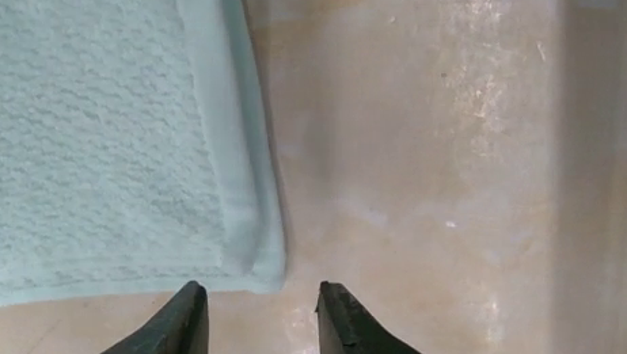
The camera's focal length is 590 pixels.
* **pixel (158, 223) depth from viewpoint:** 188 mm
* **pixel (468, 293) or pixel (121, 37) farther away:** pixel (468, 293)
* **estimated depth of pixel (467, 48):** 161 mm
